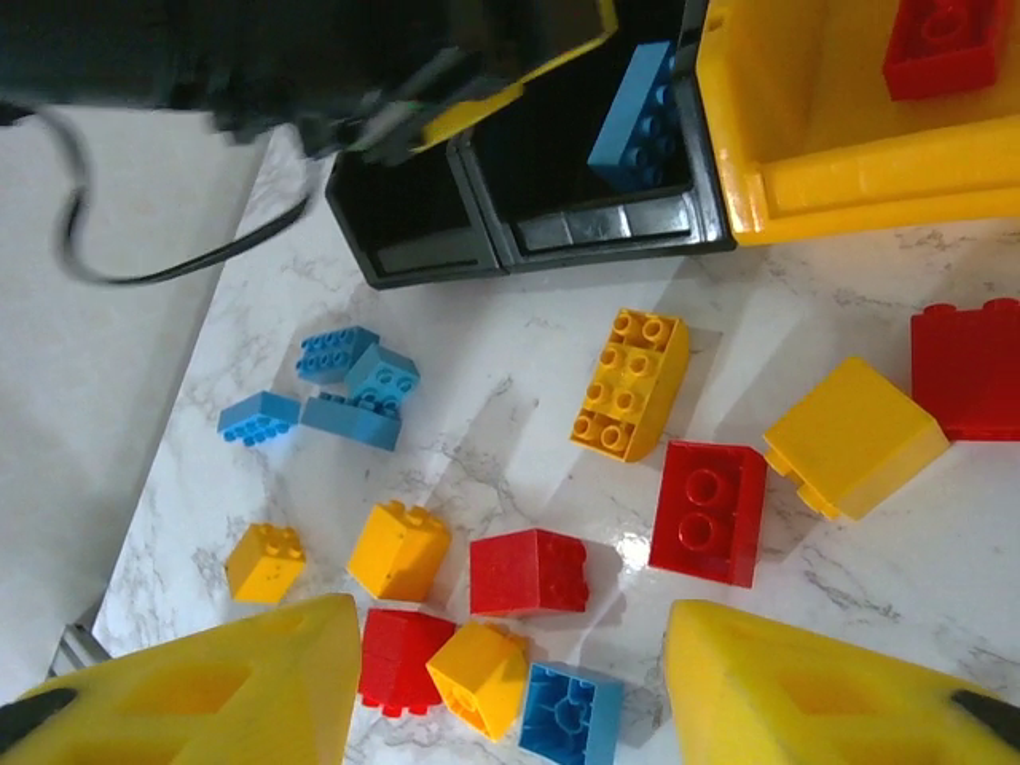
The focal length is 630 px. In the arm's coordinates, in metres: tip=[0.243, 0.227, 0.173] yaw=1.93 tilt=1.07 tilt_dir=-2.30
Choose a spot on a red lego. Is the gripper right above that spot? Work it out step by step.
Red lego: at (941, 45)
Where the gripper would land: (833, 667)
Offset right in the picture ≈ 0.086 m
Offset up in the picture ≈ 0.196 m
Picture right, in the arm's axes = (cos(yaw), sin(yaw)) = (cos(1.93), sin(1.93)) = (-0.352, 0.936)
Picture up, in the arm's axes = (-sin(yaw), cos(yaw)) = (-0.936, -0.352)
Move = offset right × picture right + offset up × picture up = 0.086 × (-0.352, 0.936) + 0.196 × (-0.936, -0.352) = (-0.214, 0.012) m
Target = tip + move = (0.243, 0.227) + (-0.214, 0.012) = (0.029, 0.239) m
Distance to move = √((-0.214)² + 0.012²) = 0.214 m
Lined up (within 0.02 m)? 0.214 ≥ 0.02, so no
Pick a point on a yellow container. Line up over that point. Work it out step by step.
Yellow container: at (829, 176)
Where the gripper would land: (833, 667)
Offset right in the picture ≈ 0.044 m
Offset up in the picture ≈ 0.148 m
Picture right, in the arm's axes = (cos(yaw), sin(yaw)) = (cos(1.93), sin(1.93)) = (-0.352, 0.936)
Picture up, in the arm's axes = (-sin(yaw), cos(yaw)) = (-0.936, -0.352)
Move = offset right × picture right + offset up × picture up = 0.044 × (-0.352, 0.936) + 0.148 × (-0.936, -0.352) = (-0.154, -0.011) m
Target = tip + move = (0.243, 0.227) + (-0.154, -0.011) = (0.089, 0.216) m
Distance to move = √((-0.154)² + (-0.011)²) = 0.154 m
Already lined up (within 0.02 m)? 0.154 ≥ 0.02, so no
